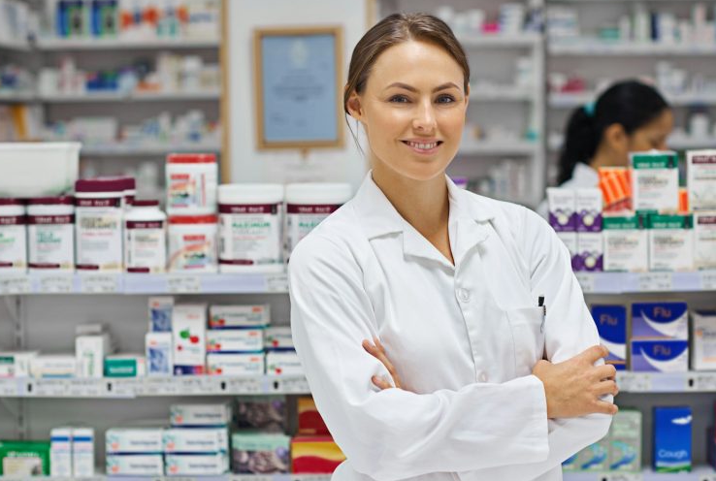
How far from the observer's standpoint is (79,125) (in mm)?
7021

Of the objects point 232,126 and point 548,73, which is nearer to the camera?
point 232,126

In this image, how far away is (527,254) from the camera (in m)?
1.91

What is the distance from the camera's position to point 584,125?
13.7 feet

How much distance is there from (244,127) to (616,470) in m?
3.76

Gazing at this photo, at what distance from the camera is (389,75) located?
1.72 metres

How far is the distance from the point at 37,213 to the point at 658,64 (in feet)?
17.9

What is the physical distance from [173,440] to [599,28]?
5.37 meters

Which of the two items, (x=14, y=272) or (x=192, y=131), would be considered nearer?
(x=14, y=272)

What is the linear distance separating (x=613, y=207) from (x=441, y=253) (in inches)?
42.0

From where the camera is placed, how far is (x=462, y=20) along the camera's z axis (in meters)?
6.84

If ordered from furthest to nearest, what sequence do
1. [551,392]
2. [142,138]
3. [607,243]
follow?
1. [142,138]
2. [607,243]
3. [551,392]

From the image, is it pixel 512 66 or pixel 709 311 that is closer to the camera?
pixel 709 311

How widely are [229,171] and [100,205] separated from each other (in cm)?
323

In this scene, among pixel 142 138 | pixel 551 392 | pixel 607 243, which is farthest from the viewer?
pixel 142 138

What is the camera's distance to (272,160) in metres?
5.90

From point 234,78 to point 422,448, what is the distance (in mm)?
4578

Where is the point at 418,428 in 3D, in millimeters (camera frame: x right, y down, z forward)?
(105, 326, 1593)

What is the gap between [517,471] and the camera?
5.59 ft

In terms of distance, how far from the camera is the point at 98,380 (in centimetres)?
269

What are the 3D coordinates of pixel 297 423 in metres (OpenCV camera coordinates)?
(-0.19, 0.57, 2.84)

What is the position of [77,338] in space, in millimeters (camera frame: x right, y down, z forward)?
(-834, 292, 2728)

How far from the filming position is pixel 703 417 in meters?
2.86
